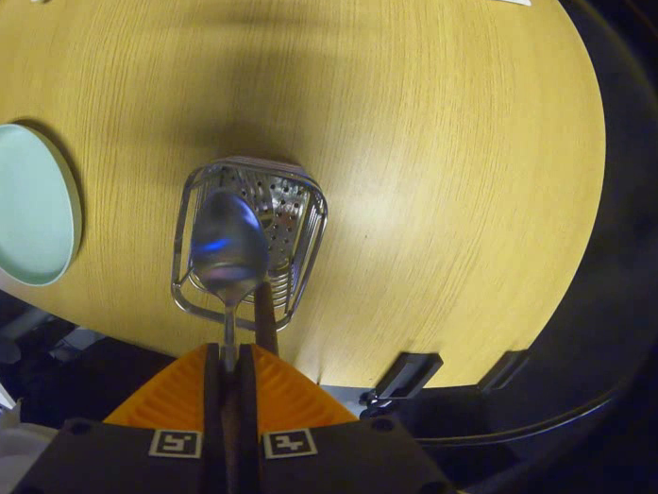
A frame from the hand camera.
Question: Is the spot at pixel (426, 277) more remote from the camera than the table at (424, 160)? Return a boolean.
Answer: True

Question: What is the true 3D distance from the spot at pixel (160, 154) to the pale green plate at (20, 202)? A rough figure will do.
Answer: The distance is about 20 cm.

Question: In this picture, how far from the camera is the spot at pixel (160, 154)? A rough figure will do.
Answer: Around 21 cm.

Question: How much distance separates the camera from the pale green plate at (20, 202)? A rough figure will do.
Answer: Close to 21 cm.

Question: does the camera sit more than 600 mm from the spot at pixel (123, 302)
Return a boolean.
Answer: False

